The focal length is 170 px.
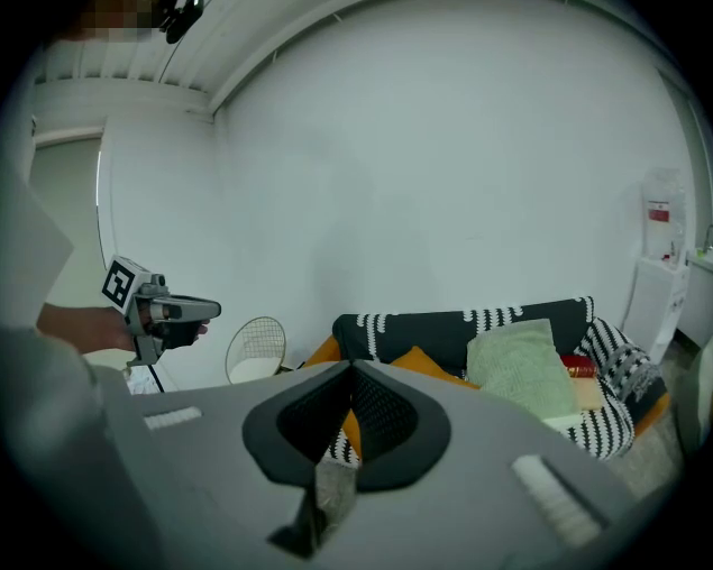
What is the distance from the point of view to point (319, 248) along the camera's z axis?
3.305 feet

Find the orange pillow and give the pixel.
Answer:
(430, 365)

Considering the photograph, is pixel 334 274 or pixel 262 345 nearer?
pixel 334 274

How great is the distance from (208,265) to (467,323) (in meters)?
1.749

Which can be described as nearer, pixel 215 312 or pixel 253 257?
pixel 215 312

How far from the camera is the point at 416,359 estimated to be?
776 millimetres

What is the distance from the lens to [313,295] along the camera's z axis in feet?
3.770

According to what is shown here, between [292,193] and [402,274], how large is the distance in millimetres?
828

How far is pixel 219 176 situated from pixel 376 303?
1689mm

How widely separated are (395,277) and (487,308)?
0.520 metres

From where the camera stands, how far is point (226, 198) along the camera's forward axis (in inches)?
46.28

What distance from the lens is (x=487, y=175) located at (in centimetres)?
55.6

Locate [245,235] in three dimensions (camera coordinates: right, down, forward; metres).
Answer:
(-0.928, -0.413, 1.227)

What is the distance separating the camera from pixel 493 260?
677mm

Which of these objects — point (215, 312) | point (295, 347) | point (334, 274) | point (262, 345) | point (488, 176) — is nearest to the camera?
point (215, 312)

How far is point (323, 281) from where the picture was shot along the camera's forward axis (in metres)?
1.076

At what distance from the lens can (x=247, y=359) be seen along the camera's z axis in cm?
111.3

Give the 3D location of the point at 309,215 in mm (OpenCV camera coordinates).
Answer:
(-285, -417, 955)
